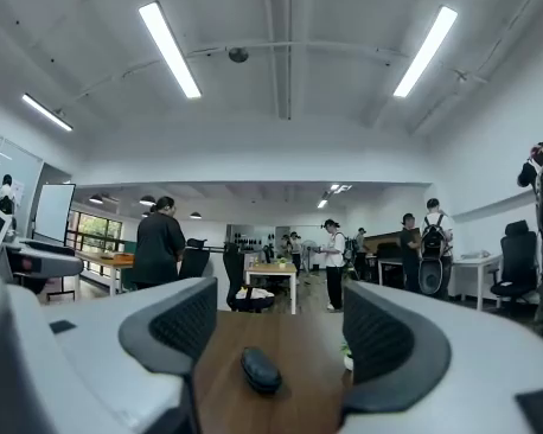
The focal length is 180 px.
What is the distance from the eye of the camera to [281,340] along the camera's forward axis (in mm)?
600

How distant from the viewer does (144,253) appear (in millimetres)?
1467

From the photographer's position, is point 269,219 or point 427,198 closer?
point 427,198

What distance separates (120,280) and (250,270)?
2.402 metres

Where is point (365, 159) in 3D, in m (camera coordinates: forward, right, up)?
(2.709, 1.607, 0.954)

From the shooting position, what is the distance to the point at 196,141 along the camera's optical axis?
3.059 m

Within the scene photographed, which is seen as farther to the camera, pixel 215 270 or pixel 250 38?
pixel 215 270

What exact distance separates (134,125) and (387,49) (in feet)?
16.636

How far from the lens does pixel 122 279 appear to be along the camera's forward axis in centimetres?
266.8

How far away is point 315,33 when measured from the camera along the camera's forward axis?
144.2 centimetres

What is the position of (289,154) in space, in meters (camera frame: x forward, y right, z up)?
(2.847, 0.304, 1.035)

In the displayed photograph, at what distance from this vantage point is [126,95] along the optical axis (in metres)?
2.476

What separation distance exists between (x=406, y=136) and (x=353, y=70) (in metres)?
1.734

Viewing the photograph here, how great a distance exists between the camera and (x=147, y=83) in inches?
90.53

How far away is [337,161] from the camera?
9.039ft

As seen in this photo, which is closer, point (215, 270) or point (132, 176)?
point (215, 270)

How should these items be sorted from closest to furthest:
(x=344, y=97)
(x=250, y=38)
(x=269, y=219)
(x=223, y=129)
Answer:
(x=250, y=38), (x=344, y=97), (x=223, y=129), (x=269, y=219)

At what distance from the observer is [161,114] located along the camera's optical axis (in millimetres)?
3161

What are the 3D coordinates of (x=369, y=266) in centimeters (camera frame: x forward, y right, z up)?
(512.9, 301.9, -159.7)

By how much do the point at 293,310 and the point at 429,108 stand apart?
13.034 feet

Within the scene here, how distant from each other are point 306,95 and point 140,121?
3730 millimetres

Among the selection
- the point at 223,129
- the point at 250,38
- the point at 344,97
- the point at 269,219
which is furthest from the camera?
the point at 269,219

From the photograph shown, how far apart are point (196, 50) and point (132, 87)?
5.317 feet
